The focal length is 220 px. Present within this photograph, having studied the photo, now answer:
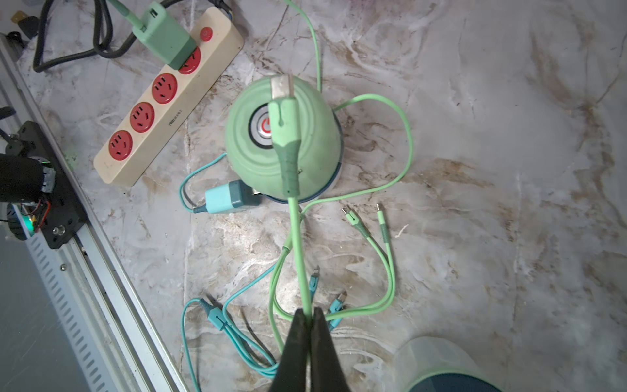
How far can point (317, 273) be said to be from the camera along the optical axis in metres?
0.24

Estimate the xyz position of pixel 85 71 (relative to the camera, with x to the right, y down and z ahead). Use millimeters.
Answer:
(-353, -181, 345)

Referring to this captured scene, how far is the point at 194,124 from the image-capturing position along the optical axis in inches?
11.45

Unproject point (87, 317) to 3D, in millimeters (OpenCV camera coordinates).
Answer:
(-307, 159, 304)

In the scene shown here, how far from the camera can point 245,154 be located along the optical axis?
5.66 inches

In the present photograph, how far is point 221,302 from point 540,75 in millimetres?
401

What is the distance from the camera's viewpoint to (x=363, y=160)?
23.9cm

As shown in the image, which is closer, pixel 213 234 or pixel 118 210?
pixel 213 234

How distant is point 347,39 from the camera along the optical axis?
25.3 centimetres

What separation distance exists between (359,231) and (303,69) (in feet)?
0.62

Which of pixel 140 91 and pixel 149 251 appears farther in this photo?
pixel 140 91

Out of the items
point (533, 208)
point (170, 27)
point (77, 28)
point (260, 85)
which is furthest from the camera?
point (77, 28)

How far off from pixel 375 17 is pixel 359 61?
0.05m

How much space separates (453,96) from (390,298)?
0.20 meters

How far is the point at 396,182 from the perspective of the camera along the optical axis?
230 mm

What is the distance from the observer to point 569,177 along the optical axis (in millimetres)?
198

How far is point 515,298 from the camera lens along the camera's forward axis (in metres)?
0.20

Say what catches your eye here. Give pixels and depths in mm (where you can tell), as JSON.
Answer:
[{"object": "green cable", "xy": [285, 136]}, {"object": "teal plug adapter", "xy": [222, 201], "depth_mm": 228}, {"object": "green plug adapter", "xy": [163, 37], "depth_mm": 230}]
